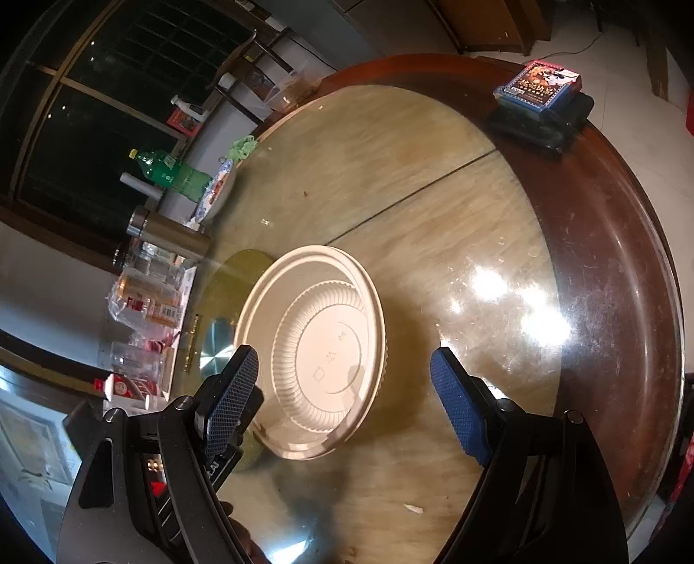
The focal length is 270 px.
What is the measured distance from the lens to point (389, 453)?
177 millimetres

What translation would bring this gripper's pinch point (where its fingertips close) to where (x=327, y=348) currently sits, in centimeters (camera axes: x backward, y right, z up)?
(-7.7, -1.4, -1.4)

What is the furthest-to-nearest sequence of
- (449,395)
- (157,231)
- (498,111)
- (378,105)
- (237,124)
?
(237,124), (157,231), (378,105), (498,111), (449,395)

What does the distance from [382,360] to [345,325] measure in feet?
0.263

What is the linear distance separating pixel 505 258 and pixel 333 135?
32.4cm

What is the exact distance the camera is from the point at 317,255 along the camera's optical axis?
0.183 metres

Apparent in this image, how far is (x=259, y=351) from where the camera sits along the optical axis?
0.715 feet

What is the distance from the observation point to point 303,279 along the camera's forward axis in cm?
21.0

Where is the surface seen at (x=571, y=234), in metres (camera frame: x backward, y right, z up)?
(-0.137, 0.162, 0.035)

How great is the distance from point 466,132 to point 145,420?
31.8 cm

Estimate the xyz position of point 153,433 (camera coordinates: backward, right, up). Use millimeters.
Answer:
(-60, -62, -49)

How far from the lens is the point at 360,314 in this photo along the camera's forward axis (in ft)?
0.645

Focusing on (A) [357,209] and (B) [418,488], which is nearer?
(B) [418,488]

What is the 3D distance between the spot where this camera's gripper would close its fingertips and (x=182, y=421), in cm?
8.3

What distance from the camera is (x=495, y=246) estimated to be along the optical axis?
0.177 m

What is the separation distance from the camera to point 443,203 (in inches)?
8.56

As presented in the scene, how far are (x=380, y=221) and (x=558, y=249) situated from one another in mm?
167

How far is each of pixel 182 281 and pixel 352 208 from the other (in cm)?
52.8

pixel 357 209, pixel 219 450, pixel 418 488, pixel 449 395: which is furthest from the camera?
pixel 357 209

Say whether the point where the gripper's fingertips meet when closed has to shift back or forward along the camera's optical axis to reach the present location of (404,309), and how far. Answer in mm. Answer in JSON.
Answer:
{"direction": "forward", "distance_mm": 83}

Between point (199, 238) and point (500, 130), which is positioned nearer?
point (500, 130)

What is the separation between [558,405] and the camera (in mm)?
114

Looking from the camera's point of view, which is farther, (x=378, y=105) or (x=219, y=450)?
(x=378, y=105)

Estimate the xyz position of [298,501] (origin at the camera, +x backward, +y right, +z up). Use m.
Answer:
(-0.210, -0.048, -0.230)

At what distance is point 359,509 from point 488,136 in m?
0.363

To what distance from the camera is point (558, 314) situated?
13.3 centimetres

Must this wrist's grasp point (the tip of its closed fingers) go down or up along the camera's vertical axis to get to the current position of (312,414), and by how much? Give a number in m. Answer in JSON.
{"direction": "down", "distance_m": 0.065}
